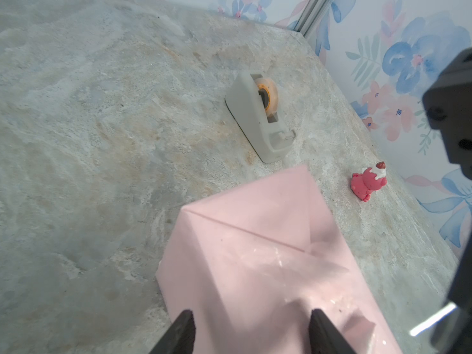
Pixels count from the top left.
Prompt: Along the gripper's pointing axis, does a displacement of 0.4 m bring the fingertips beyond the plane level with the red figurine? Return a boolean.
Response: true

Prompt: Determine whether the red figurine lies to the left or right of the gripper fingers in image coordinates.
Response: right

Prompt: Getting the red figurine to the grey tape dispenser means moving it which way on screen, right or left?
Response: left

